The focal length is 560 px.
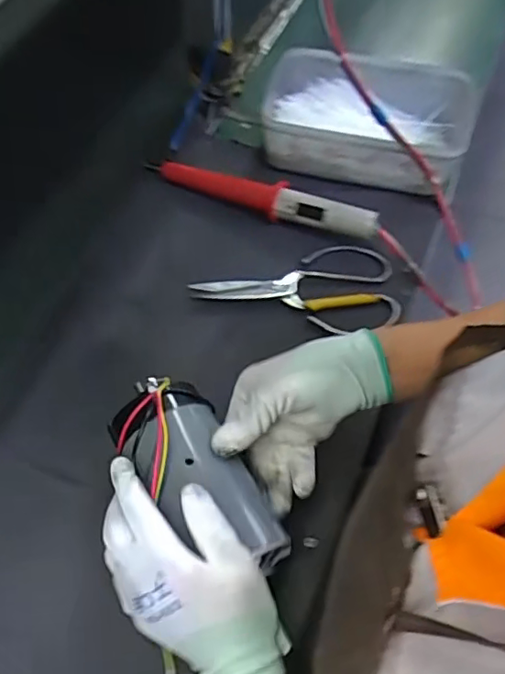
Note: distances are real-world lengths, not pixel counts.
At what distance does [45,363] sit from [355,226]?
349mm

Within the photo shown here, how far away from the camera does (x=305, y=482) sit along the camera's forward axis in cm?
42.3

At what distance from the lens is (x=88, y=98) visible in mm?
1132

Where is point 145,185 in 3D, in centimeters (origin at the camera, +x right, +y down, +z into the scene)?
(-12.5, -17.6, 66.1)

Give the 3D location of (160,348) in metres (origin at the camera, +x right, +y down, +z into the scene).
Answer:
(-0.093, 0.012, 0.568)

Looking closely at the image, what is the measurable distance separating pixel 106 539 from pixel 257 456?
140mm

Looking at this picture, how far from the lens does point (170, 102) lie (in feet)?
2.659

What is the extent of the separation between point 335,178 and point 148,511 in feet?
1.524

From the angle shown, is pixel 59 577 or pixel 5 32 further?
pixel 5 32

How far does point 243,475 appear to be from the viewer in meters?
0.434

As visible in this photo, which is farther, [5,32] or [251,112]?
[5,32]

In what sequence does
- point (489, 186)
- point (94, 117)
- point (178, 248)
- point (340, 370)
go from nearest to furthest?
1. point (340, 370)
2. point (178, 248)
3. point (94, 117)
4. point (489, 186)

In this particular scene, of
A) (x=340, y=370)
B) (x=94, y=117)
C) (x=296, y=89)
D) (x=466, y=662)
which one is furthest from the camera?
(x=94, y=117)

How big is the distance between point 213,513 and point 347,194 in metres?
0.447

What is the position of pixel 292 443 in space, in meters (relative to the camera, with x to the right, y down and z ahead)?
(0.033, 0.087, 0.458)

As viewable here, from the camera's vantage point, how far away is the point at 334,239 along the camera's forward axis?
61.7 centimetres

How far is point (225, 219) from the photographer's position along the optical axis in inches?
24.95

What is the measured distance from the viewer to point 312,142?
654 millimetres

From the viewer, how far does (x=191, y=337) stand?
22.56 inches

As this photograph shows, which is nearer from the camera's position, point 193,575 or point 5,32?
point 193,575

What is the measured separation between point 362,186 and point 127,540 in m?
0.489

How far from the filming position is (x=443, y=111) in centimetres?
71.2

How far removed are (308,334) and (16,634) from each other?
0.362 m
